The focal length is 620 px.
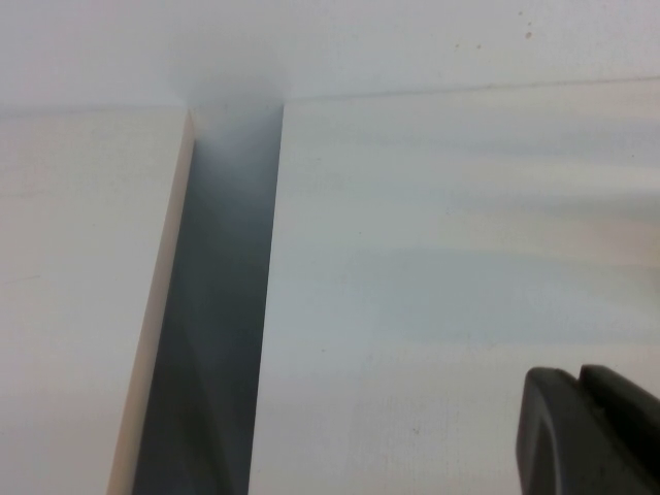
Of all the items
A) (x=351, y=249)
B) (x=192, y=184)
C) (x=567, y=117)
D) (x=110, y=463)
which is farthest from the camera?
(x=192, y=184)

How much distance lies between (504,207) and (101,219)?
30.4cm

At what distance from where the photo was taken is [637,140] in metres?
0.51

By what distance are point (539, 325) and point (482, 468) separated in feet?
0.34

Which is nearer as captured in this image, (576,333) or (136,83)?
(576,333)

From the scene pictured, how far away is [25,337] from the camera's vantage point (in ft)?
1.25

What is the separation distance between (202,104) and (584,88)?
1.196 ft

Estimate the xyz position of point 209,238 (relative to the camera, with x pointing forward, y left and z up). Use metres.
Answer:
(0.711, 0.133, 0.020)

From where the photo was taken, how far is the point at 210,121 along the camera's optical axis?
2.038 ft

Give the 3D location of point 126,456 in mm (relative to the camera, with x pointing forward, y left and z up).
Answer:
(327, 104, -105)

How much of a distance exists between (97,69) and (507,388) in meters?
0.48

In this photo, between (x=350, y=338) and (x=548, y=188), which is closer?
(x=350, y=338)

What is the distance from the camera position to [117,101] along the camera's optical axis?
611mm

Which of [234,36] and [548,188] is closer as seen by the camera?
[548,188]

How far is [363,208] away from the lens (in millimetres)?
464

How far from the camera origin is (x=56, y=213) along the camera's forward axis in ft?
1.61

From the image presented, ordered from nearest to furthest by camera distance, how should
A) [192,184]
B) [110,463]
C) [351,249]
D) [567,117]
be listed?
[110,463] → [351,249] → [567,117] → [192,184]

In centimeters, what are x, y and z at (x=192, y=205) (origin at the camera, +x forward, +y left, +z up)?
(68.4, 14.7, 5.5)

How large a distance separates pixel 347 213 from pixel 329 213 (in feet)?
0.04

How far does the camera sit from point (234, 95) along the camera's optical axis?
605 mm

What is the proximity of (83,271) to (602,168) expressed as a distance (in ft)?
1.28

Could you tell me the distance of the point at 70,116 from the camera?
0.63 meters

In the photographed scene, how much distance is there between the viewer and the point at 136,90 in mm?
603
